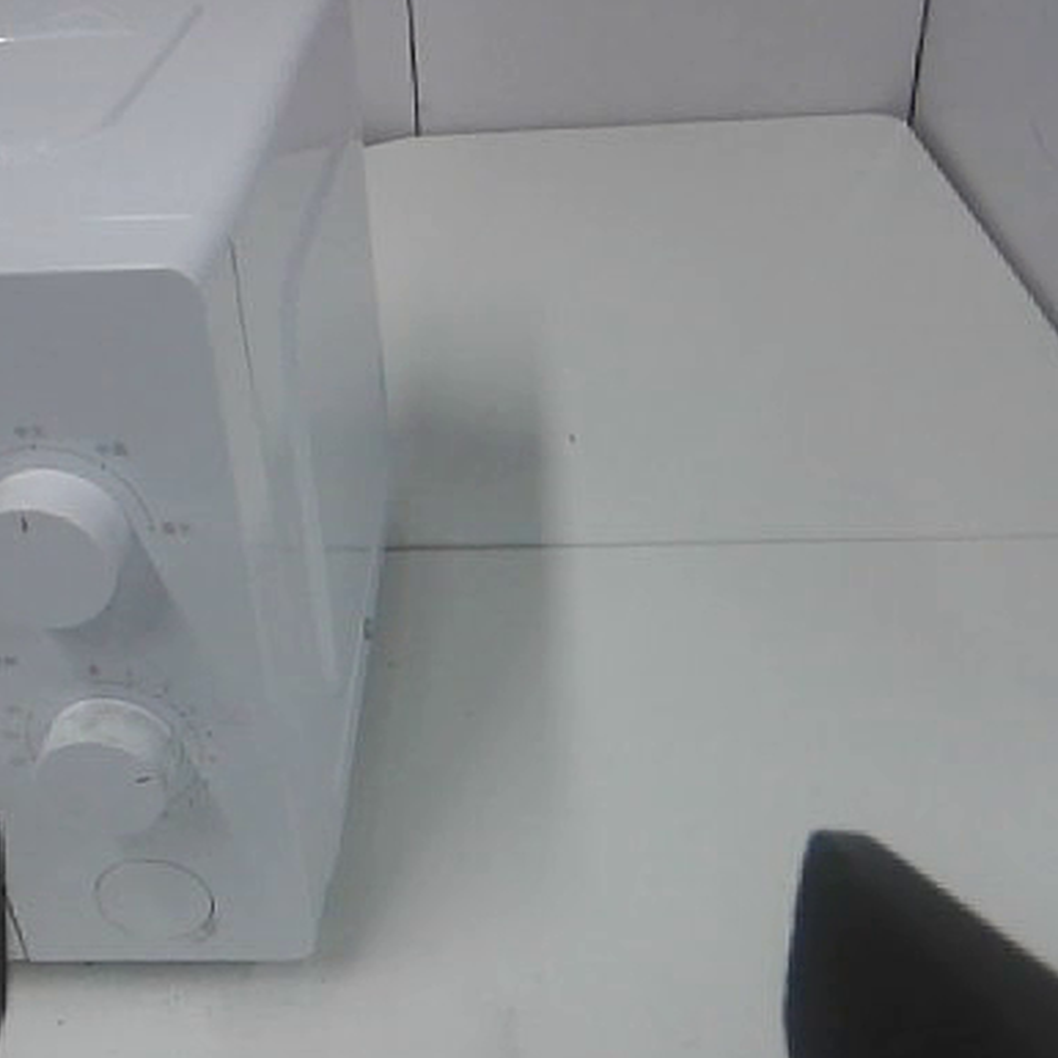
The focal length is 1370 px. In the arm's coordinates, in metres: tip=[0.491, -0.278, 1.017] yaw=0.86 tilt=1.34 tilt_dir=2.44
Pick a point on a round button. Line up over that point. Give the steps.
Round button: at (45, 542)
Where the gripper would land: below the picture
Offset right in the picture ≈ -0.084 m
Offset up in the picture ≈ 0.185 m
Picture right, in the arm's axes = (cos(yaw), sin(yaw)) = (cos(0.86), sin(0.86)) = (0.652, 0.758)
Picture up, in the arm's axes = (-sin(yaw), cos(yaw)) = (-0.758, 0.652)
Move = offset right * picture right + offset up * picture up = -0.084 * (0.652, 0.758) + 0.185 * (-0.758, 0.652) = (-0.195, 0.057) m
Goal = tip + move = (0.491, -0.278) + (-0.195, 0.057) = (0.296, -0.221) m
Distance to move = sqrt((-0.195)^2 + 0.057^2) = 0.203 m
Lined up before the move (within 0.02 m)? 0.203 >= 0.02, so no
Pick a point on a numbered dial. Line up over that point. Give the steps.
Numbered dial: at (114, 768)
Where the gripper would land: below the picture
Offset right in the picture ≈ -0.080 m
Offset up in the picture ≈ 0.185 m
Picture right, in the arm's axes = (cos(yaw), sin(yaw)) = (cos(0.86), sin(0.86)) = (0.652, 0.758)
Picture up, in the arm's axes = (-sin(yaw), cos(yaw)) = (-0.758, 0.652)
Move = offset right * picture right + offset up * picture up = -0.080 * (0.652, 0.758) + 0.185 * (-0.758, 0.652) = (-0.192, 0.060) m
Goal = tip + move = (0.491, -0.278) + (-0.192, 0.060) = (0.299, -0.218) m
Distance to move = sqrt((-0.192)^2 + 0.060^2) = 0.201 m
Lined up before the move (within 0.02 m)? 0.201 >= 0.02, so no
